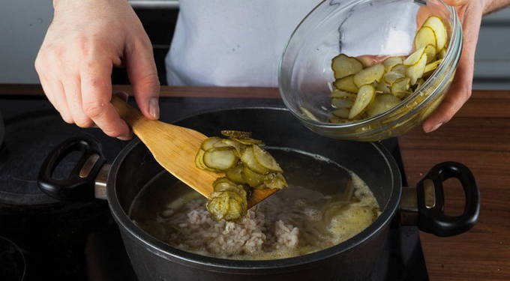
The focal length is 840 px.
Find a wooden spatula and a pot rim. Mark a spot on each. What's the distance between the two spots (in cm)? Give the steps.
Wooden spatula: pixel (176, 150), depth ≈ 76.2 cm
Pot rim: pixel (246, 264), depth ≈ 63.0 cm
Difference across the image ≈ 10.6 cm
Depth difference = 76.2 - 63.0 = 13.2 cm
Distance = sqrt(difference across the image^2 + depth difference^2) = sqrt(10.6^2 + 13.2^2) = 16.9 cm
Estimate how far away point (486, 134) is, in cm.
94.6
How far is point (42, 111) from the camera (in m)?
1.03
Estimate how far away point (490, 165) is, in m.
0.90
